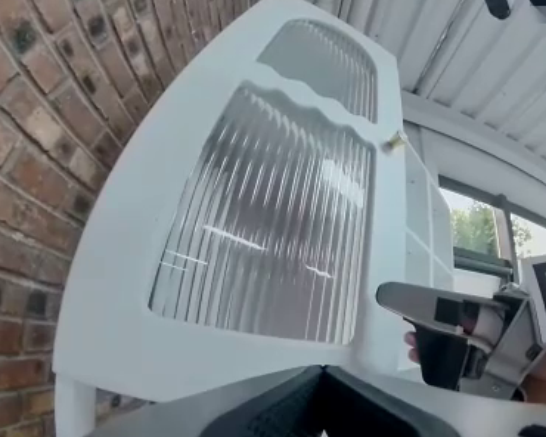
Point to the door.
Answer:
[258, 232]

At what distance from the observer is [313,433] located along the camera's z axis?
76mm

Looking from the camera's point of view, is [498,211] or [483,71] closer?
[483,71]

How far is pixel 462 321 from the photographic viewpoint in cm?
11.4

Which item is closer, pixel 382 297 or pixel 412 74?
pixel 382 297

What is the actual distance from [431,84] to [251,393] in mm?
1854

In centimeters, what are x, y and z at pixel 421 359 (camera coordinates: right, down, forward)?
(13.7, 13.4, 15.4)

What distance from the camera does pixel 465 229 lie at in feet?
4.53

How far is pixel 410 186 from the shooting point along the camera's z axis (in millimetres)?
701

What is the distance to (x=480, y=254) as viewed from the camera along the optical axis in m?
1.20

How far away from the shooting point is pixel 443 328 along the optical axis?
12.2cm

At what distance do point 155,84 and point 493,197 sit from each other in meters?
2.44

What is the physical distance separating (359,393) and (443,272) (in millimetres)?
812

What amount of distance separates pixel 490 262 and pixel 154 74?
212.7 cm

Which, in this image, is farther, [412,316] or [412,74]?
[412,74]

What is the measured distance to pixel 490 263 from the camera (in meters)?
1.16

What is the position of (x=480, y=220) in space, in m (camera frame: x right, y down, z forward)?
(1.738, -0.046, 1.392)

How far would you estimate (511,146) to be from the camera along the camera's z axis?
1141 millimetres
